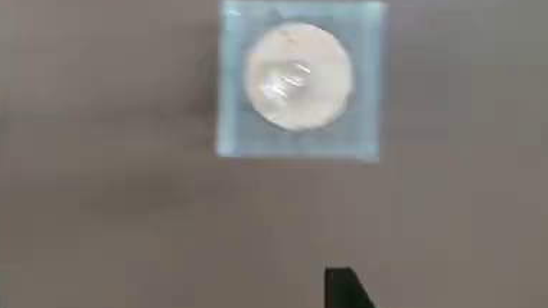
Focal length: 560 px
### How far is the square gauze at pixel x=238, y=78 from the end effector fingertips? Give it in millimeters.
around 301 mm

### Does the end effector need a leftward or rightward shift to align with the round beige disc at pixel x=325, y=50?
right

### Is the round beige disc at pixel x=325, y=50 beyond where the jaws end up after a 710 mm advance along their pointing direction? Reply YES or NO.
NO

